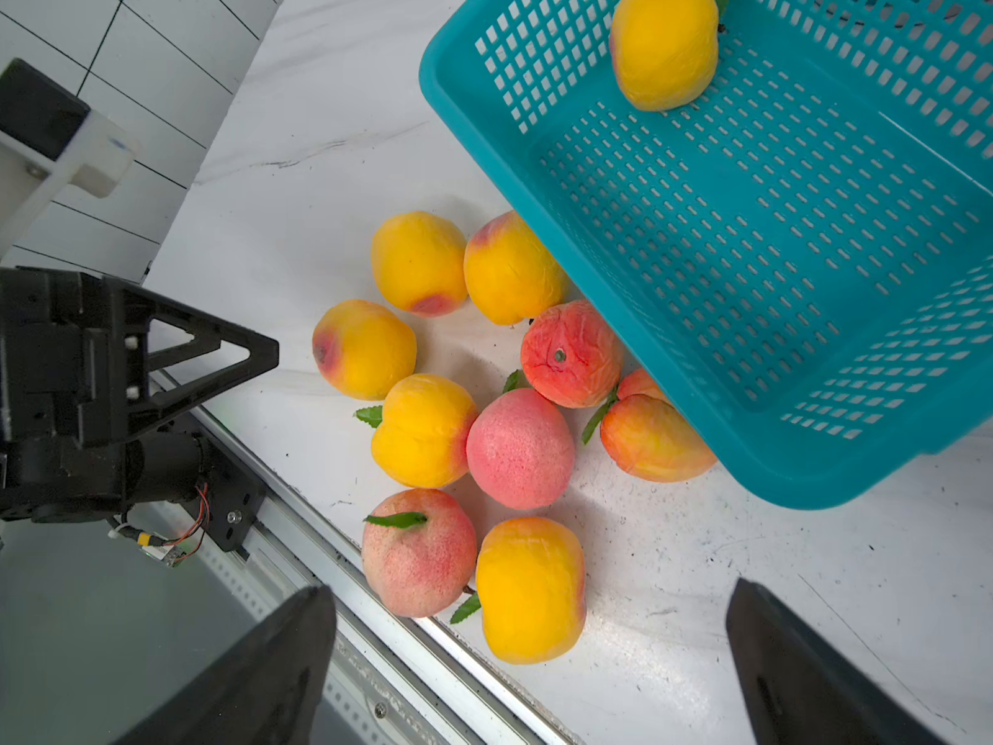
Is the teal basket at column 851, row 244 still farther away than 20 inches along the line the tool tip is pointing?

no

Is the pink peach at column 521, row 451 still farther away than 4 inches along the line the tool tip is pointing?

yes

lateral/vertical alignment correction for the teal basket at column 851, row 244
Use inches.

8.4 right, then 1.4 up

